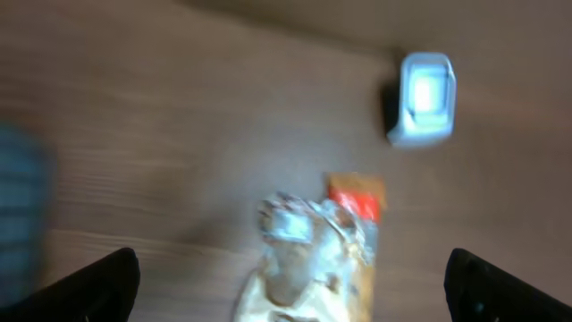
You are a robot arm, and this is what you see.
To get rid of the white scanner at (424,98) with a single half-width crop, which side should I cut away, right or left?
Right.
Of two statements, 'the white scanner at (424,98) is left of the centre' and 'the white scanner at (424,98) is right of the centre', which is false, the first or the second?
The first.
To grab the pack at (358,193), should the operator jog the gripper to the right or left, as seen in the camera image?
Right.
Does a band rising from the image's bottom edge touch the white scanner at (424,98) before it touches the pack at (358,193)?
No.
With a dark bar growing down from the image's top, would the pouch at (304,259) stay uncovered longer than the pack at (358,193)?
Yes.
